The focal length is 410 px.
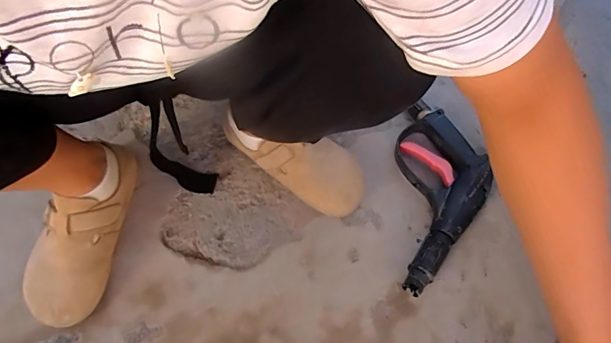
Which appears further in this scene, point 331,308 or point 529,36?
point 331,308

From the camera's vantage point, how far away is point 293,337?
507 mm

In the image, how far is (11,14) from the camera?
181mm

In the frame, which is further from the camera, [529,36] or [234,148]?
[234,148]

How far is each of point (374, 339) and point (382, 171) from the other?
0.803ft

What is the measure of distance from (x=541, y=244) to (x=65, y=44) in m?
0.353

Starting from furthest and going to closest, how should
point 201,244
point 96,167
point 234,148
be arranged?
1. point 234,148
2. point 201,244
3. point 96,167

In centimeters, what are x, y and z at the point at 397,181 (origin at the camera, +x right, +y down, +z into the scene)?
(13.8, 1.6, 62.2)

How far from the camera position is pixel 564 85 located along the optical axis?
278mm

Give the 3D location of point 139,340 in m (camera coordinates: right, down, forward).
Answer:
(-0.202, 0.207, 0.502)

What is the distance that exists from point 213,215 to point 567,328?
0.434m

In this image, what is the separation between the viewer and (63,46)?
20.0cm

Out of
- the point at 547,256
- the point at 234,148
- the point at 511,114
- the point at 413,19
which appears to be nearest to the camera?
the point at 413,19

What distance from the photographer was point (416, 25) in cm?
20.0

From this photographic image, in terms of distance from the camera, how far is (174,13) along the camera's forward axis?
0.195 meters

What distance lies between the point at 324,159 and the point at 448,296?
0.244 meters

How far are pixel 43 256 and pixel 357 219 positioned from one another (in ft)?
1.330

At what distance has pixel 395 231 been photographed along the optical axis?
577mm

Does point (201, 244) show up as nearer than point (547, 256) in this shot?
No

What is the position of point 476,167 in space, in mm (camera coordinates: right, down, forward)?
(244, -6, 586)

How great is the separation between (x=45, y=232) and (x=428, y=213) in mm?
513

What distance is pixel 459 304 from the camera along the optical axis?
0.531m

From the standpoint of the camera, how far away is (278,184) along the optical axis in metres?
0.612
